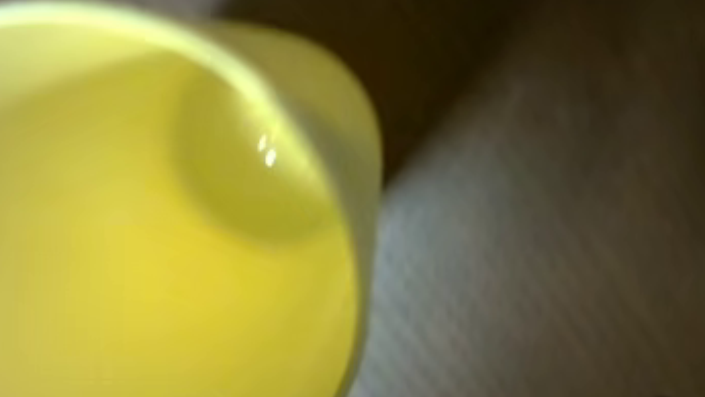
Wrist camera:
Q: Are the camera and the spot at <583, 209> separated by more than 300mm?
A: No
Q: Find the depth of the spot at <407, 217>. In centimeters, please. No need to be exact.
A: 17cm
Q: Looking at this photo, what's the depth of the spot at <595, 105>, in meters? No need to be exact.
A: 0.15m
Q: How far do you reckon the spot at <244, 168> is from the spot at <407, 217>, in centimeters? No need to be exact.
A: 4cm
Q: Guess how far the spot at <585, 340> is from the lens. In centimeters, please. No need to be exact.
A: 17cm
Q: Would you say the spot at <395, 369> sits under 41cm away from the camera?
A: Yes
